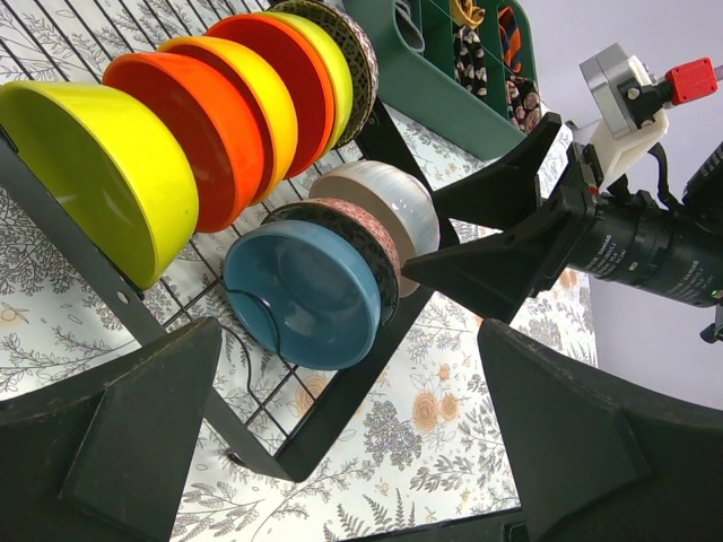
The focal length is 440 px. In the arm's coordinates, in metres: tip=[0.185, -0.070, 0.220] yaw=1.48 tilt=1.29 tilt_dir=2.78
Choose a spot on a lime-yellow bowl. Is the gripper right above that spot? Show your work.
Lime-yellow bowl: pixel (102, 171)
Spot straight below the gripper: (140, 368)
Offset right in the image: about -0.058 m
Offset up in the image: about 0.095 m
Image right, in the arm's axes = (cos(yaw), sin(yaw)) = (cos(1.48), sin(1.48)) = (0.091, 0.996)
Image up, in the arm's axes = (-sin(yaw), cos(yaw)) = (-0.996, 0.091)
Move = offset right * image right + offset up * image up = -0.058 * (0.091, 0.996) + 0.095 * (-0.996, 0.091) = (-0.100, -0.049) m
Target = tip + move = (0.185, -0.070) + (-0.100, -0.049) = (0.085, -0.119) m
Length of the move = sqrt((-0.100)^2 + (-0.049)^2) = 0.111 m
Lined up (within 0.02 m)? 0.111 >= 0.02, so no
